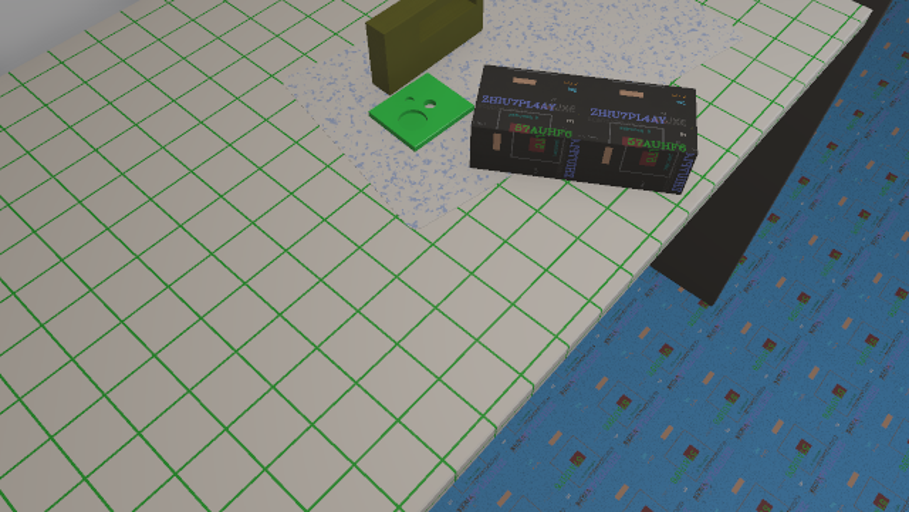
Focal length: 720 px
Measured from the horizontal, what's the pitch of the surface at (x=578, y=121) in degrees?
0°
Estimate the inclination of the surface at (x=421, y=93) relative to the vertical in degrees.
89°
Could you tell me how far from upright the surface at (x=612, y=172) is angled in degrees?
0°
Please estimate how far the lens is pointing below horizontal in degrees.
56°
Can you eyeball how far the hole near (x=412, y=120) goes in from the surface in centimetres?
0.5 cm
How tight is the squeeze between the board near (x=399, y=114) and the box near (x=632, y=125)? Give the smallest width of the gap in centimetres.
0.9 cm
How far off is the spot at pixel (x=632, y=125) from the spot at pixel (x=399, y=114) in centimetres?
28.5 cm
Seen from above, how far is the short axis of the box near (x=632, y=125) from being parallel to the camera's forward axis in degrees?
10°
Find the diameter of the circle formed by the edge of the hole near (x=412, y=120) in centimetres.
3.6 cm
